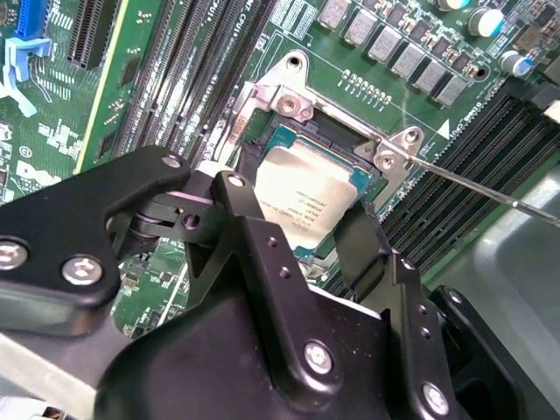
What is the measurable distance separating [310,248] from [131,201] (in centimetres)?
9.9

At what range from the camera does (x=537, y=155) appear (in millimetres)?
141

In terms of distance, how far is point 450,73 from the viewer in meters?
0.124

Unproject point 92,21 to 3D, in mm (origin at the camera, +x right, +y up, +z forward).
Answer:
(-61, 61, 112)

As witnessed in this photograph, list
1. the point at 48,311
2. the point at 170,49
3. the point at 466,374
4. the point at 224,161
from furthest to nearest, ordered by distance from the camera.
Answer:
the point at 224,161 > the point at 170,49 > the point at 466,374 > the point at 48,311

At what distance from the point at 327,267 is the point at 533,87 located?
0.112 m

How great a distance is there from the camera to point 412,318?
0.089 metres

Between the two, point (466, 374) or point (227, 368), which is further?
point (466, 374)

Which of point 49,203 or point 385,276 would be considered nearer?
point 49,203

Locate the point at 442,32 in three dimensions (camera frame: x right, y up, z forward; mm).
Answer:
(57, 61, 120)

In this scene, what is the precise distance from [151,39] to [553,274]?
175 millimetres

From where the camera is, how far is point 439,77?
4.82 inches

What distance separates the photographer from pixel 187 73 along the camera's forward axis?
0.417 feet

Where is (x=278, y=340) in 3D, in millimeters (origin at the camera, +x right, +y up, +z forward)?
(0, -25, 64)

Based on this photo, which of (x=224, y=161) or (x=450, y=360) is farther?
(x=224, y=161)

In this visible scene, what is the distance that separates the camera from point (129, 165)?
0.093 metres

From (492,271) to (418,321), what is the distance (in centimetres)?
9.2

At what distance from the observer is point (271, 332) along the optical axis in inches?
2.61

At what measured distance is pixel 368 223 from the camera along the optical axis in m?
0.139

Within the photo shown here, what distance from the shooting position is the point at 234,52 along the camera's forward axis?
124mm

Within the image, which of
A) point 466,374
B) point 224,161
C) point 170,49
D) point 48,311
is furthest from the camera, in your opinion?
point 224,161

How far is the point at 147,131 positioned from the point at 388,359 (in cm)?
11.7
